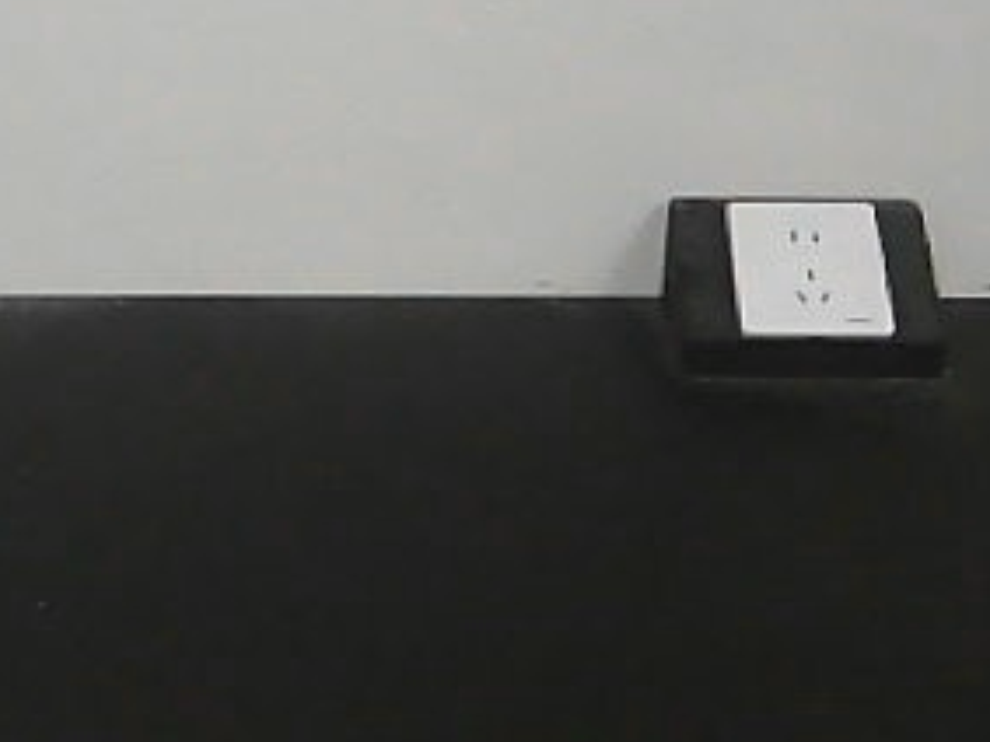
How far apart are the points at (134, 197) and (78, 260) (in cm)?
5.5
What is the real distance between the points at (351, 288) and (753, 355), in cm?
24.7
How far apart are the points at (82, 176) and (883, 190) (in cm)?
47.3
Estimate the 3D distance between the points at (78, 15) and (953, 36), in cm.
49.9
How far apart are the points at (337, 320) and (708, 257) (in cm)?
22.3
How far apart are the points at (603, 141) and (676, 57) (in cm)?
6.7
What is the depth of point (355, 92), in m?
1.00
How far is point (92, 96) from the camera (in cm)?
100.0
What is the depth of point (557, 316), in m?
1.04
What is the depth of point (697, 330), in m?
0.97
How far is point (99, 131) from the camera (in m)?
1.01
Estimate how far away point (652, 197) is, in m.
1.03
